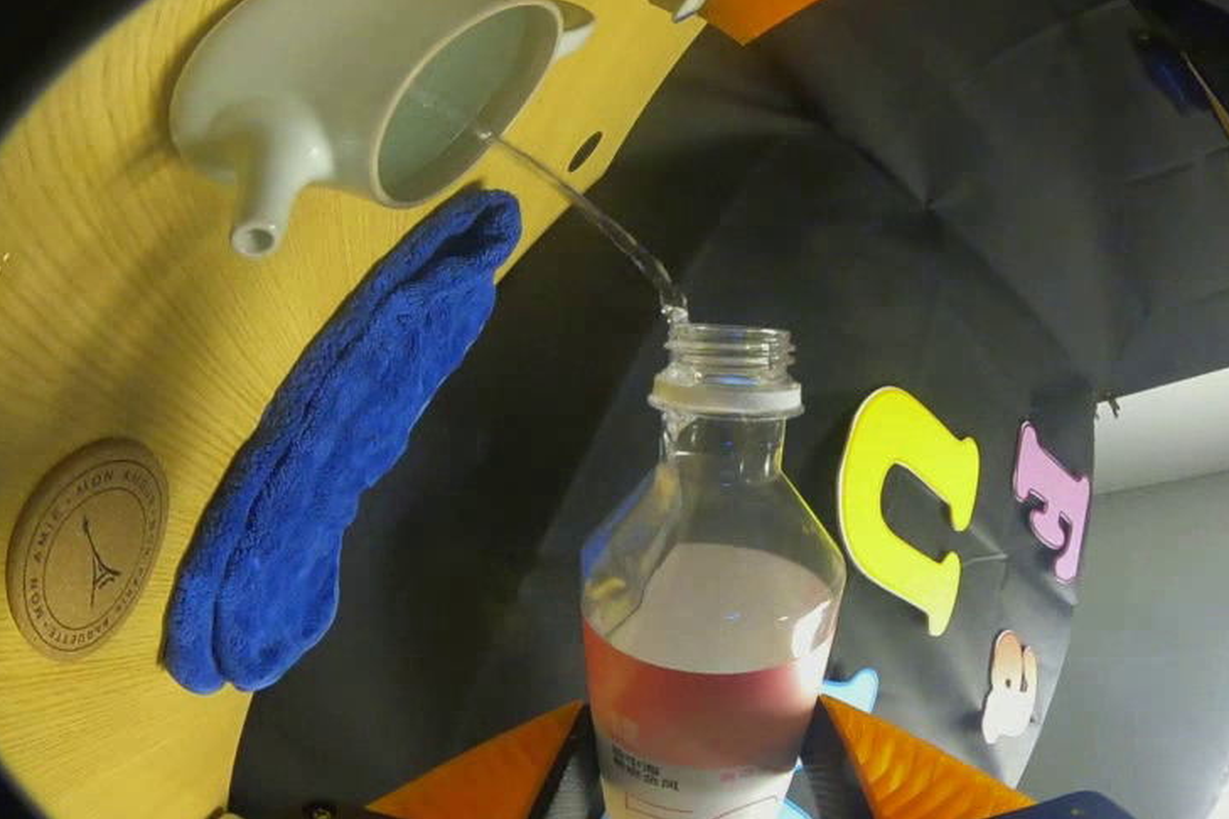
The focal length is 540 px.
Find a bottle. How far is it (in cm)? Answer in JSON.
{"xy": [712, 562], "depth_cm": 10.0}
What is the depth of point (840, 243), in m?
0.634
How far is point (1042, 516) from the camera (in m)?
0.947
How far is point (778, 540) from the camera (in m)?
0.104
